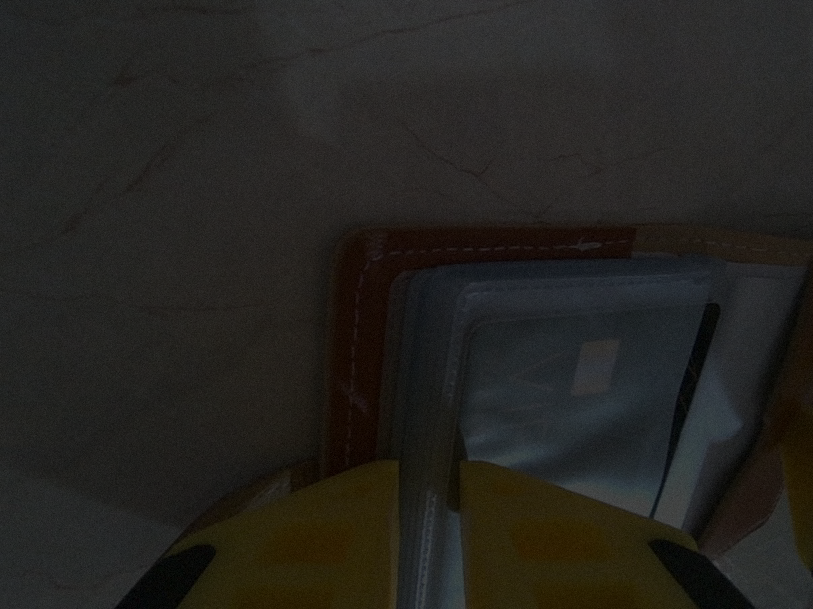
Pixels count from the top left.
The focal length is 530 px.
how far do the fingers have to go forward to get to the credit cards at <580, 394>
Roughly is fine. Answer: approximately 1 centimeter
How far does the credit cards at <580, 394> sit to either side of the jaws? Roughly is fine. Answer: 3 centimeters right
